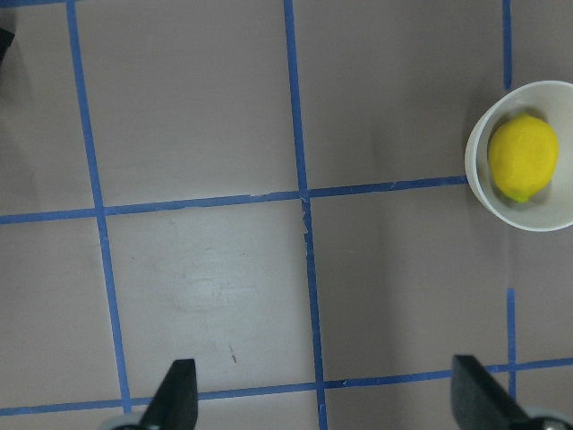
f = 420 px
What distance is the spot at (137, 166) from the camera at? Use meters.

0.477 meters

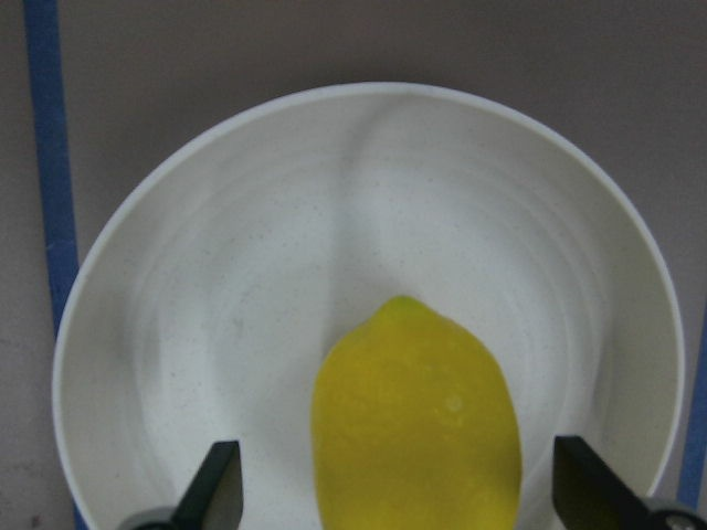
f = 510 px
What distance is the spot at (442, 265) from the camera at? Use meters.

0.178 meters

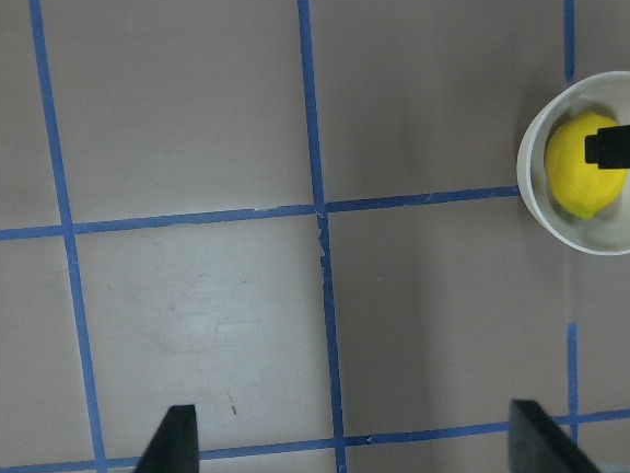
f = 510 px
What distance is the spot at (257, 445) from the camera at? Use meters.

0.512 meters

